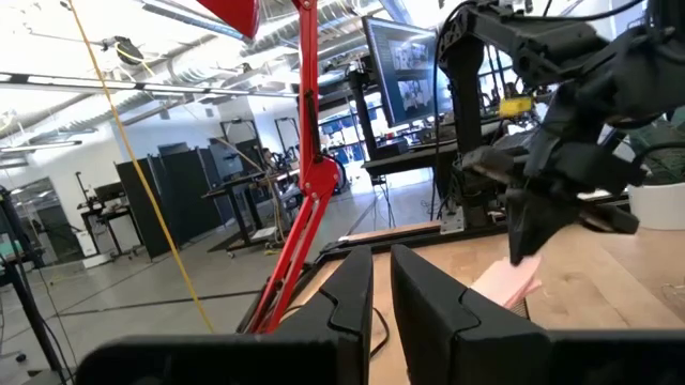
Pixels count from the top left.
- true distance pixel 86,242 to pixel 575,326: 263.0 in
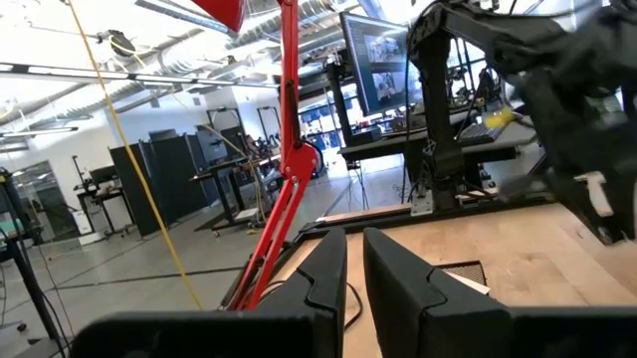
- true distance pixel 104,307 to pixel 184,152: 113.7 in
